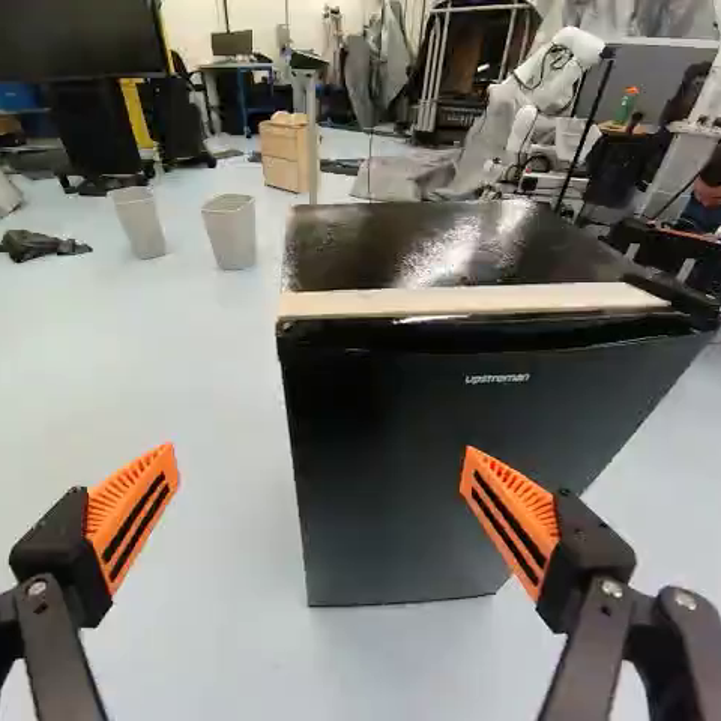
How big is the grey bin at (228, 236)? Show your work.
Actual span ≈ 44.5 cm
Opposite edges: (227, 194), (230, 269)
Span in the image = √((230 - 227)² + (269 - 194)²) = 75 px
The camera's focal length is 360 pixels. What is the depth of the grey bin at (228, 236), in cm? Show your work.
Depth = focal length × actual span / span in the image = 360 × 44.5 / 75 = 213.6 cm
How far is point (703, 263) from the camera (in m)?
1.123
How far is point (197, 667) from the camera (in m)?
0.776
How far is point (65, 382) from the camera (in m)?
1.490
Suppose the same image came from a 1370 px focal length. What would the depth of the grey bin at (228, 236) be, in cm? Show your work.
Depth = focal length × actual span / span in the image = 1370 × 44.5 / 75 = 812.9 cm
